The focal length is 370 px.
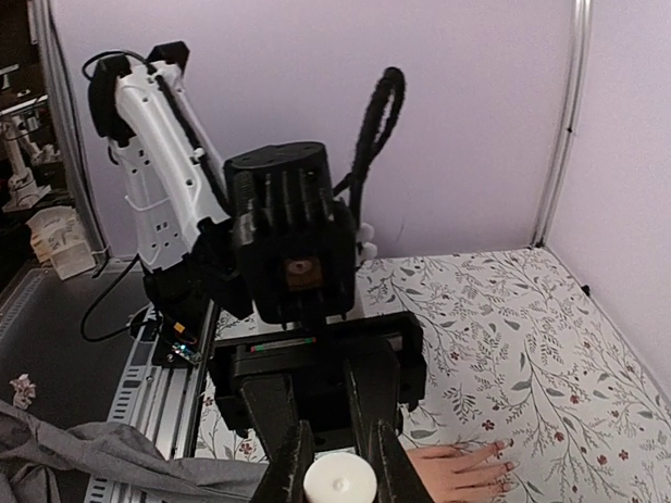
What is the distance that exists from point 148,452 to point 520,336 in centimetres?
56.9

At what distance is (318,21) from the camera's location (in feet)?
1.77

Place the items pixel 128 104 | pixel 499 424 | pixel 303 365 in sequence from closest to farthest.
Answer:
pixel 303 365, pixel 128 104, pixel 499 424

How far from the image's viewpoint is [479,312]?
60.6cm

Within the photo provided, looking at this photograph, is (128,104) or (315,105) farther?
(315,105)

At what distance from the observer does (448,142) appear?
2.237 feet

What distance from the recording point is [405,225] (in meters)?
0.78

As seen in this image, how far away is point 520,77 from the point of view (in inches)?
24.11

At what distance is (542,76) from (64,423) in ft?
3.39

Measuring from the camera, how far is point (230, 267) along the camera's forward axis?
0.27 m

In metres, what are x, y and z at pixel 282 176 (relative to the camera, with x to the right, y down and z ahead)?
(-0.016, -0.023, 0.111)

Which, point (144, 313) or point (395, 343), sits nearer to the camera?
point (395, 343)

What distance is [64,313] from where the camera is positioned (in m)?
0.59

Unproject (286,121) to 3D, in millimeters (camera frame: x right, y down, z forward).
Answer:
(-88, -234, 634)

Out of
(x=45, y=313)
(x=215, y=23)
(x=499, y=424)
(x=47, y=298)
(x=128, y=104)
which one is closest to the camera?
(x=128, y=104)

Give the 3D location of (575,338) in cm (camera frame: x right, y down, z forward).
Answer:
(41.4, 15.0, 53.6)

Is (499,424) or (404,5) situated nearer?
(499,424)

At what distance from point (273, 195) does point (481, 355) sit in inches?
20.28

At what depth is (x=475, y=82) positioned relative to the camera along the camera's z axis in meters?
0.62

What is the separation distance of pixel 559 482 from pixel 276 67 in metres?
0.75

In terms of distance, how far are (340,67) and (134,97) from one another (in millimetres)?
402

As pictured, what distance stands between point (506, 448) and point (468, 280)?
0.35 m

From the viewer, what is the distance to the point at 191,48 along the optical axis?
1.771 ft
